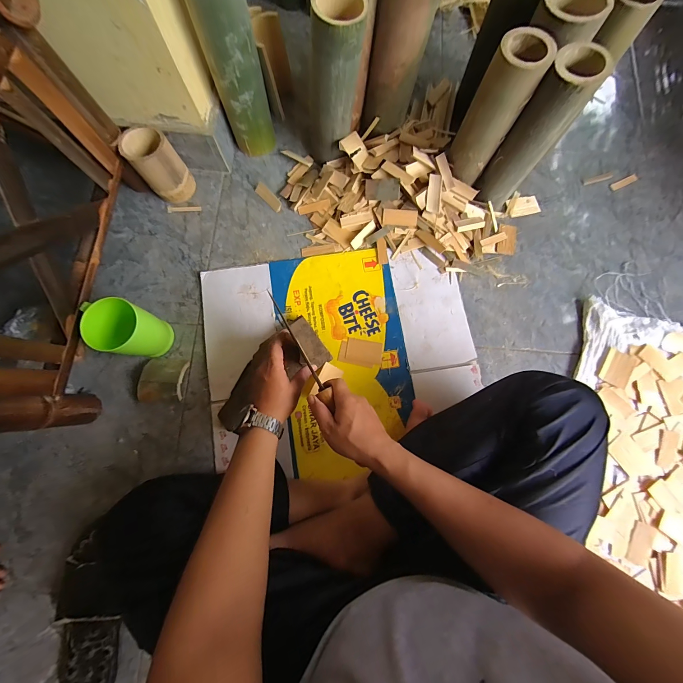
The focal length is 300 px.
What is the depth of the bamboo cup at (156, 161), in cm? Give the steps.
Endpoints: (128, 129), (190, 199)
Actual size ≈ 19.4 cm
Apparent size = √((190 − 128)² + (199 − 129)²) = 94 px
Depth = focal length × actual size ÷ apparent size = 300 × 19.4 ÷ 94 = 61.9 cm
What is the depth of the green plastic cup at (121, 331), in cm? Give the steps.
Endpoints: (79, 320), (174, 333)
Actual size ≈ 17.2 cm
Apparent size = √((174 − 79)² + (333 − 320)²) = 96 px
Depth = focal length × actual size ÷ apparent size = 300 × 17.2 ÷ 96 = 53.8 cm
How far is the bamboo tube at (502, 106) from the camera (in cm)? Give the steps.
Endpoints: (540, 29), (458, 179)
Actual size ≈ 30.2 cm
Apparent size = √((540 − 458)² + (179 − 29)²) = 171 px
Depth = focal length × actual size ÷ apparent size = 300 × 30.2 ÷ 171 = 53.0 cm
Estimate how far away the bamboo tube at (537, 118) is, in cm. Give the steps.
Endpoints: (599, 45), (477, 199)
Actual size ≈ 35.6 cm
Apparent size = √((599 − 477)² + (199 − 45)²) = 196 px
Depth = focal length × actual size ÷ apparent size = 300 × 35.6 ÷ 196 = 54.5 cm
